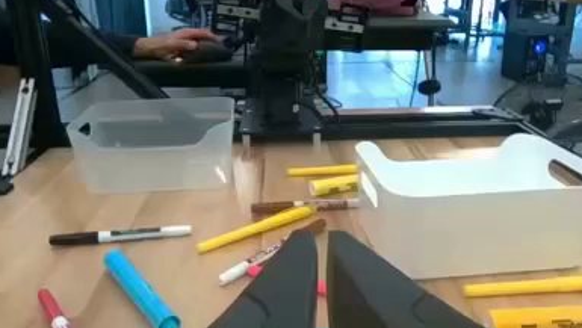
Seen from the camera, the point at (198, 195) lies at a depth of 57.1 cm.
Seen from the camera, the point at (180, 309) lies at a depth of 37.8 cm.
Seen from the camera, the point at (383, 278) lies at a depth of 8.1 cm.
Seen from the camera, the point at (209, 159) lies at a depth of 57.8 cm.
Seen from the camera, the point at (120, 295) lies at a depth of 39.5 cm.
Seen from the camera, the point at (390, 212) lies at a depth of 39.9 cm.
